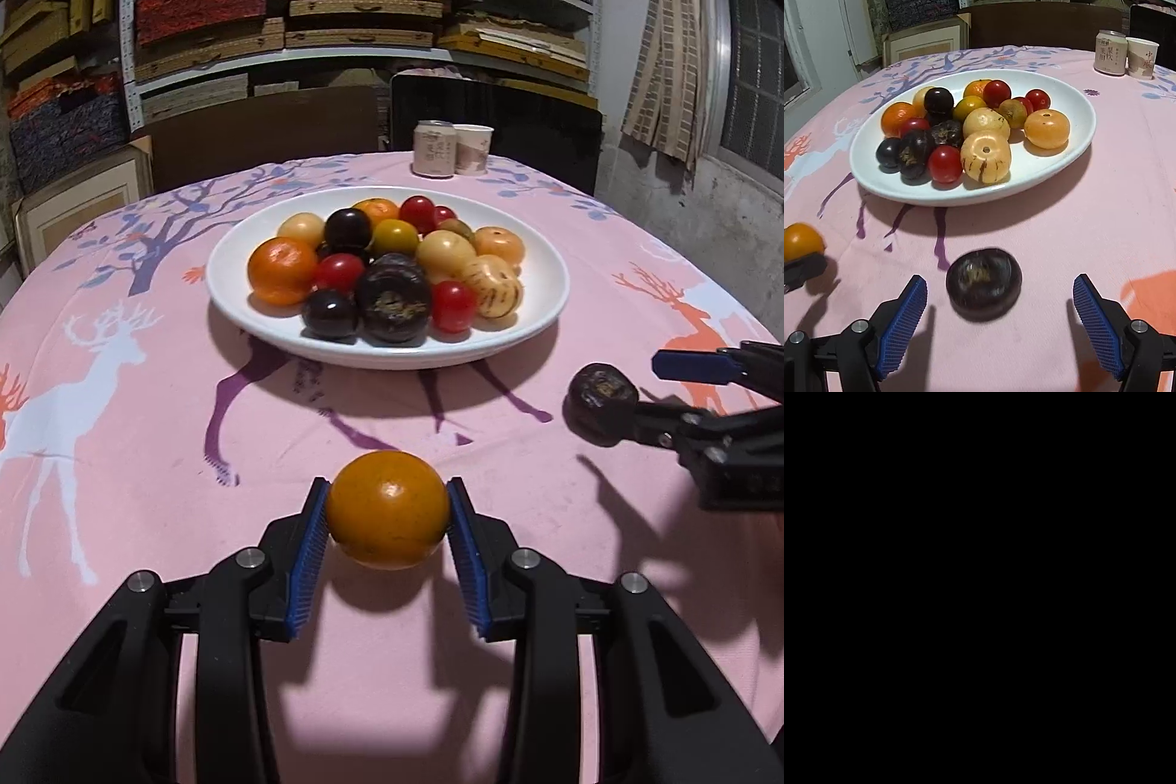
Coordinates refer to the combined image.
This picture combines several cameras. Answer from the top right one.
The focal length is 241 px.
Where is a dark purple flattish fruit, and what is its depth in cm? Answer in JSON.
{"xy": [984, 287], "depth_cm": 12.3}
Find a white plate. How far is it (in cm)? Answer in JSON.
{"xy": [1078, 106], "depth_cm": 23.1}
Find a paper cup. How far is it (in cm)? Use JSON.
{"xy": [1142, 57], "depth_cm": 33.3}
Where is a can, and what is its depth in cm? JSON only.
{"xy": [1109, 52], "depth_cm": 34.4}
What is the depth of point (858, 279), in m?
0.154
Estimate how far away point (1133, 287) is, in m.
0.131
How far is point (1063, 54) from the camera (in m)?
0.461
